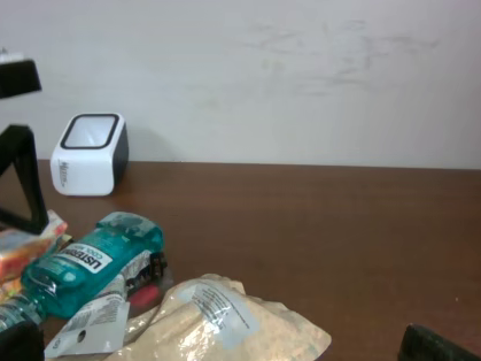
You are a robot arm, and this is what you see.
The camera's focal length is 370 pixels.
What forward advance puts the fingertips level with the bottle, in metres?
=> 0.195 metres
Does the bottle appear on the left or right relative to the tool tip?
=> left
